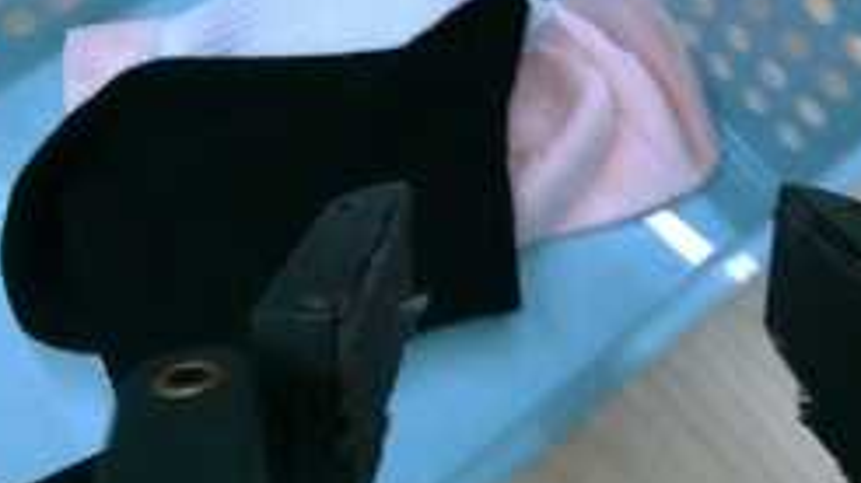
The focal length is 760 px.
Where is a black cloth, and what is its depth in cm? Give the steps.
Location: (176, 183)
Edges: (3, 254), (506, 149)
Apparent size = √((506 − 3)² + (254 − 149)²) = 514 px
Real size ≈ 14.0 cm
Depth = focal length × real size / apparent size = 760 × 14.0 / 514 = 20.7 cm
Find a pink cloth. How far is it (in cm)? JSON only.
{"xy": [614, 148], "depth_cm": 23.3}
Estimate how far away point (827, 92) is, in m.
0.20
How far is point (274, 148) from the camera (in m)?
0.21
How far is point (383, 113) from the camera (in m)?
0.21
